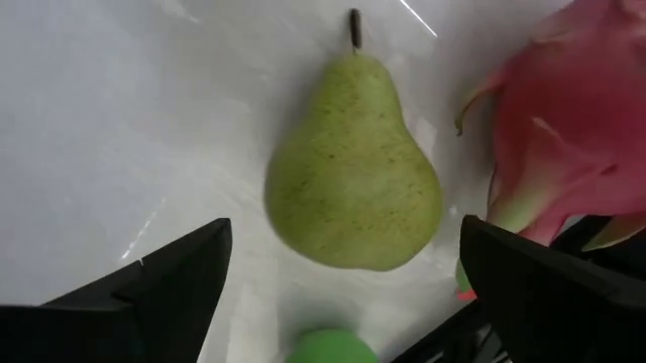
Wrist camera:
Looking at this shot, is the dragon fruit located at (568, 86) on the right side of the fingertips? Answer: yes
Is the axis the gripper points along more than 0.02 meters away from the pear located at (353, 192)? Answer: no
Looking at the frame, which way is the dragon fruit located at (568, 86) from the pear, up or down? Answer: up
